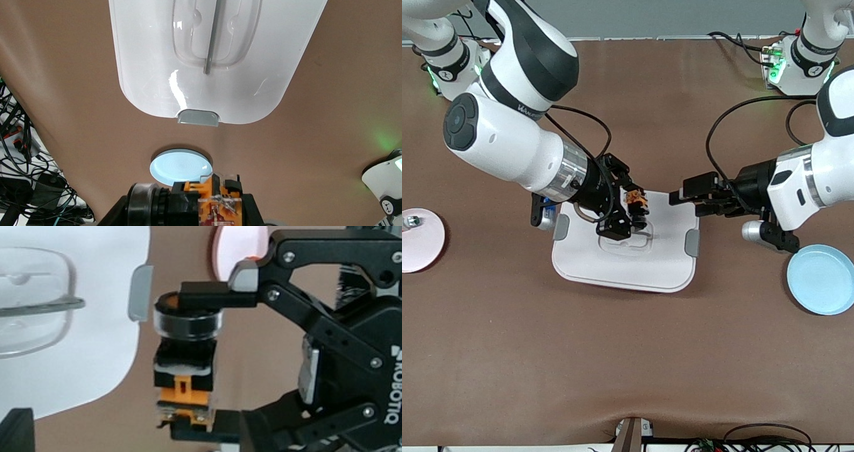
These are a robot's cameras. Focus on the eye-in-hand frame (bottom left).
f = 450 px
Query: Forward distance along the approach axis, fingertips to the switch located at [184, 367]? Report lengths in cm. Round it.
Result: 4
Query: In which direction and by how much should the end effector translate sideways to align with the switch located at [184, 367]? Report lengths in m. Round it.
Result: 0.02 to the right
